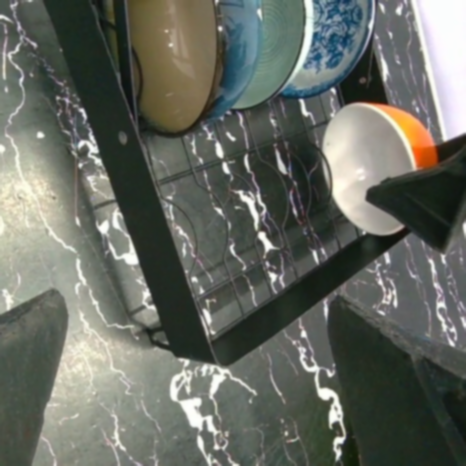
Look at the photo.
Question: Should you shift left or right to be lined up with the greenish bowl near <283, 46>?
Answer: right

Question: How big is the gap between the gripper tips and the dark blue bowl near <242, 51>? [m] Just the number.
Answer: 0.164

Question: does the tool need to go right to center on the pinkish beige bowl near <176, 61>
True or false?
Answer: false

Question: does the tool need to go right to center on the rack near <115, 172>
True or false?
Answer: false

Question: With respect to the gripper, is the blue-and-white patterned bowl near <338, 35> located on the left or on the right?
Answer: right

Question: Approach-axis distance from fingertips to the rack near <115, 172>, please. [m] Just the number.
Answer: 0.130

